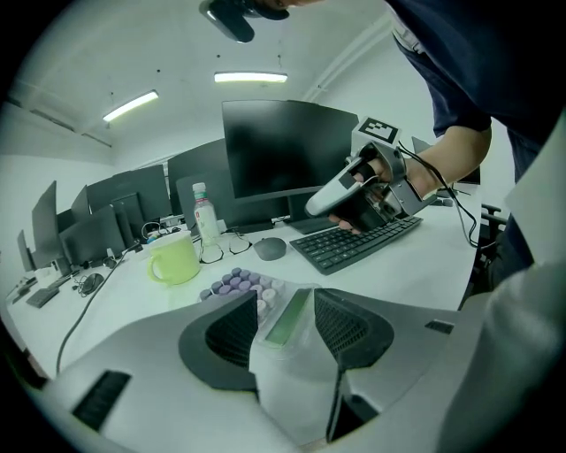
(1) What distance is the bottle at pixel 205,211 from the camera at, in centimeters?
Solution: 38 centimeters
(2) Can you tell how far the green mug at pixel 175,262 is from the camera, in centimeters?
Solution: 20 centimeters
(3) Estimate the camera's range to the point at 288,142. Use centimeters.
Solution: 37 centimeters
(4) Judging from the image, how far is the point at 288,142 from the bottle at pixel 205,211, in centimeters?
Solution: 33 centimeters
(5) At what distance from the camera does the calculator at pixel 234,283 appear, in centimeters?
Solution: 17 centimeters
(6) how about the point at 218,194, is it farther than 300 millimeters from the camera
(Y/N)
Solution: Y
